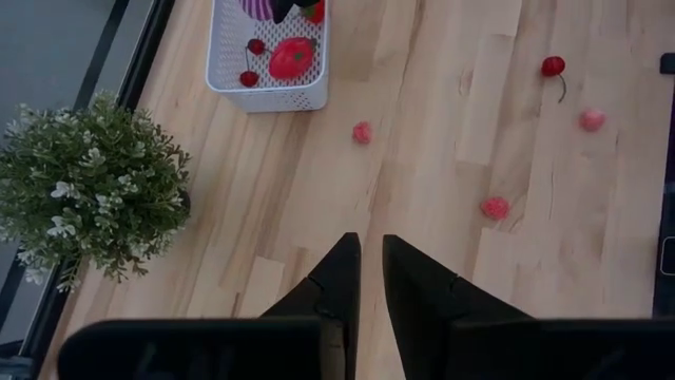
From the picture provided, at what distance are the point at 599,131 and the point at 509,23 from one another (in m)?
0.189

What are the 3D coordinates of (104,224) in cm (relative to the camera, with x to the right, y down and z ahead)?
(-21.0, 2.8, 30.2)

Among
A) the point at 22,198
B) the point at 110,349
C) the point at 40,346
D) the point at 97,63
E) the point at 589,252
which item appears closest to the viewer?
the point at 110,349

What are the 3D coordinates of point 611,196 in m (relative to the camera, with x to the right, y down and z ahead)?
(0.334, 0.004, 0.416)

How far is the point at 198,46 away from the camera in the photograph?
529 mm

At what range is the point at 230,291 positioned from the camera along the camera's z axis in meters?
0.449

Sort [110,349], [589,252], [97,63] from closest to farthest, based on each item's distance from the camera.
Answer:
[110,349] < [589,252] < [97,63]

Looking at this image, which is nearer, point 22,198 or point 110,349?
point 110,349

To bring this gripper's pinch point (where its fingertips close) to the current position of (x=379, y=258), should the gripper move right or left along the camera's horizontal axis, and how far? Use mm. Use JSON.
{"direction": "right", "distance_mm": 40}

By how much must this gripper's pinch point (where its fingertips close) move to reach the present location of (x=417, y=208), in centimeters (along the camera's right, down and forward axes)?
(8.9, 0.0, 33.1)

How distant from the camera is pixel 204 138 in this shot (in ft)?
1.630

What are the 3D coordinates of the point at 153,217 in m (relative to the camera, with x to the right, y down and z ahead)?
(-0.186, 0.025, 0.339)

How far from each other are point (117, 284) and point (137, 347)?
532mm

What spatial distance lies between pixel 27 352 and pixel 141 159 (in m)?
0.345

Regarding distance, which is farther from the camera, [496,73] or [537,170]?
[496,73]

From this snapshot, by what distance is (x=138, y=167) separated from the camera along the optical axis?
32.6 centimetres

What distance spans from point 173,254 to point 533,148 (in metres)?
0.500

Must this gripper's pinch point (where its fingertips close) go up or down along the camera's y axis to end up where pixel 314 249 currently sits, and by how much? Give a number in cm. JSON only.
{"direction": "down", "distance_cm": 5.4}

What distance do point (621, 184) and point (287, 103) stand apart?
0.435m

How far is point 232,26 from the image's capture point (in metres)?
0.477

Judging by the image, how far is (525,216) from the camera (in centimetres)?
42.3

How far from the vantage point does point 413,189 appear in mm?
446

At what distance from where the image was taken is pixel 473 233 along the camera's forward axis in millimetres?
427

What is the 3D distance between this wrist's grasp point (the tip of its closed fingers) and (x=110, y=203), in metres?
0.278

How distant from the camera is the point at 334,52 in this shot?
0.499 metres

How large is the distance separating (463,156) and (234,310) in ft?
1.182

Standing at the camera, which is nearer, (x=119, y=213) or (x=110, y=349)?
(x=110, y=349)
